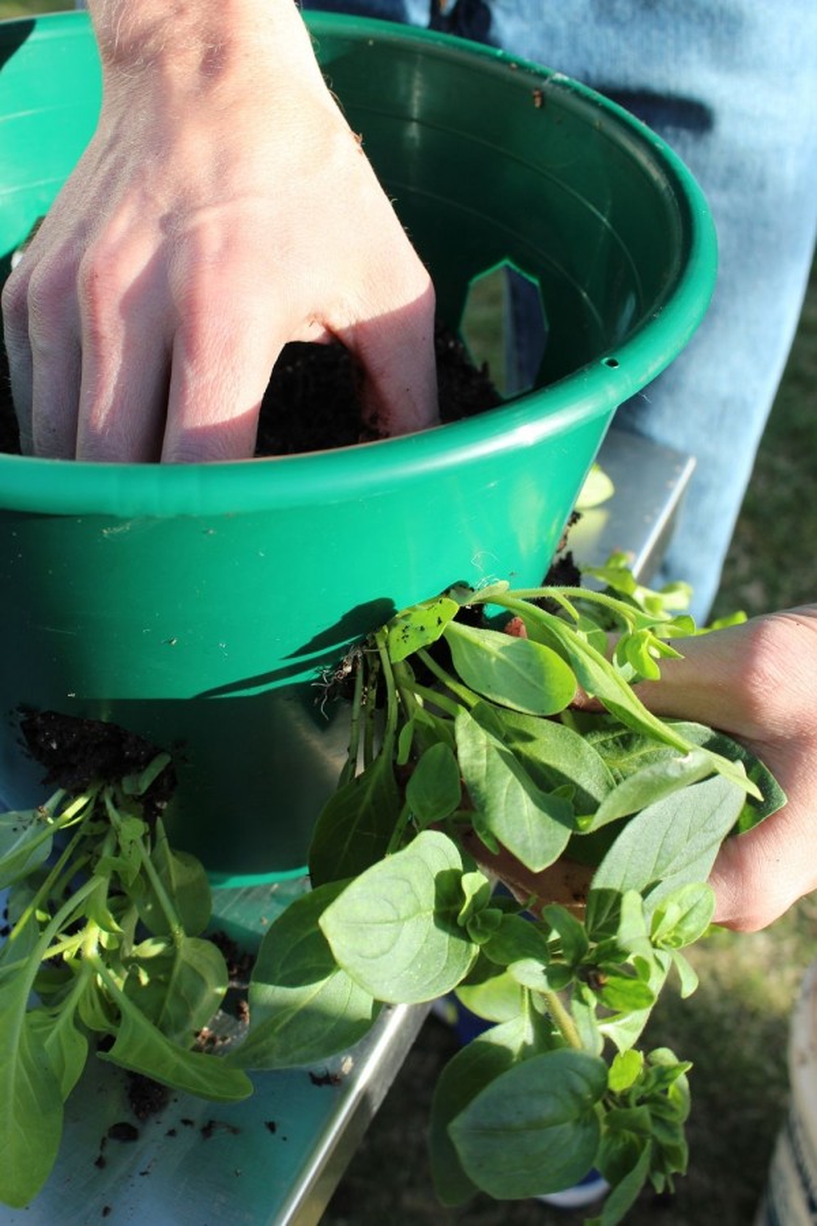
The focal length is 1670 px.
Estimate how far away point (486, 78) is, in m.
0.651
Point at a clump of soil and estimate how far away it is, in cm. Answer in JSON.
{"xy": [91, 753], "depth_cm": 53.0}
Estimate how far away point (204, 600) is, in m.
0.471
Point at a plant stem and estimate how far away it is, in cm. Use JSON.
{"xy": [563, 600], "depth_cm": 51.0}
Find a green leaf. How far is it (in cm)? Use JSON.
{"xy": [621, 694], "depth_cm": 48.7}
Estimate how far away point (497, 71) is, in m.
0.647
